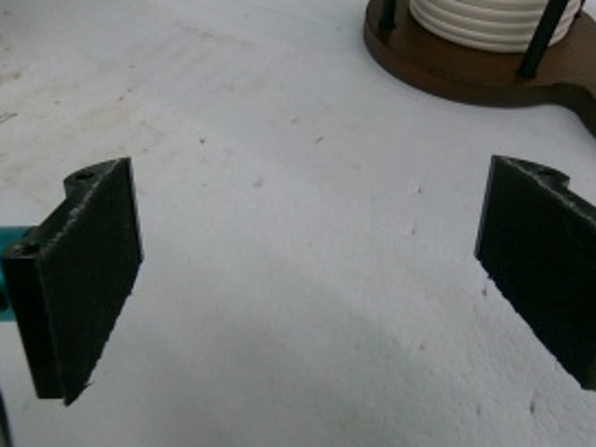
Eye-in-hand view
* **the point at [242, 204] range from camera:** 161 millimeters
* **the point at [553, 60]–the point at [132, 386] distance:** 204 millimeters
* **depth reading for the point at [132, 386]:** 120 millimeters
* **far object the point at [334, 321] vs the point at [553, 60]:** the point at [553, 60]
